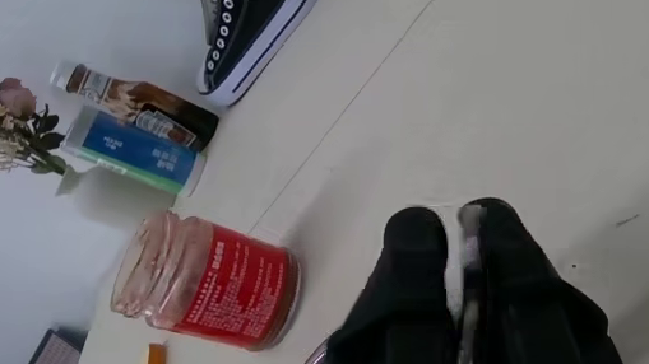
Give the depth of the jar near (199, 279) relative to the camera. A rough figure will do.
24 cm
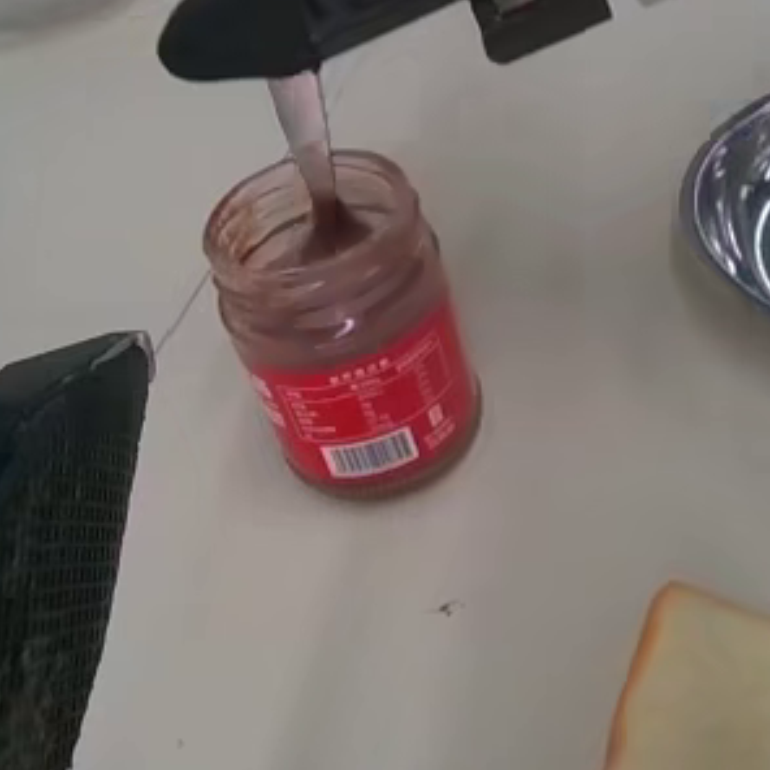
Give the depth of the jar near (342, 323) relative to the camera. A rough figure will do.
23 cm
